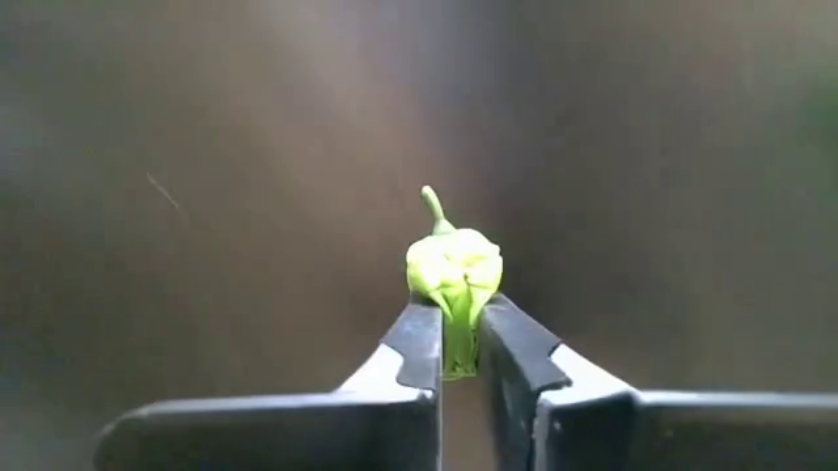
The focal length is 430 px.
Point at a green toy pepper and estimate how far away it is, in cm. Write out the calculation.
Pixel: (455, 262)
Endpoints: (408, 276), (492, 296)
Span in pixels = sqrt((492 - 408)^2 + (296 - 276)^2) = 86 px
Physical span ≈ 2.0 cm
Distance from the camera = focal length * physical span / span in pixels = 430 * 2.0 / 86 = 10.0 cm
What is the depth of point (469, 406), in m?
0.140
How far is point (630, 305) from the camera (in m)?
0.133
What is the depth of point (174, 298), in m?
0.156
